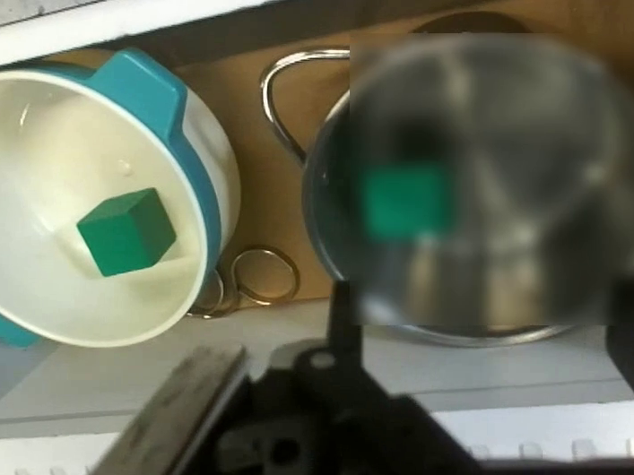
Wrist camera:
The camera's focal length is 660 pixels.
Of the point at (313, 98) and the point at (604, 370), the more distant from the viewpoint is the point at (313, 98).
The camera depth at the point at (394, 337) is 29.2 centimeters.
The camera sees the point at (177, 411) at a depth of 10.5 centimeters.
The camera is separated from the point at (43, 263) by 33.5 centimeters.
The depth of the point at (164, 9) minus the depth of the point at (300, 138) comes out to -8.8 centimeters.
